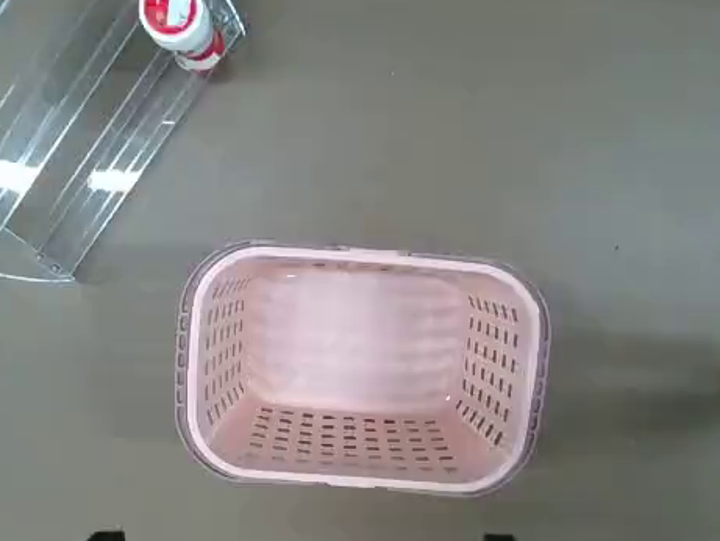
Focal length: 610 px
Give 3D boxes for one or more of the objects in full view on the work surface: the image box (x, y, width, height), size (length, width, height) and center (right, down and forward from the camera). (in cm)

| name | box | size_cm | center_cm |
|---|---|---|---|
| pink plastic basket | [176, 244, 372, 250] | [29.5, 19.7, 17.7] | [-0.3, 8.1, 57.4] |

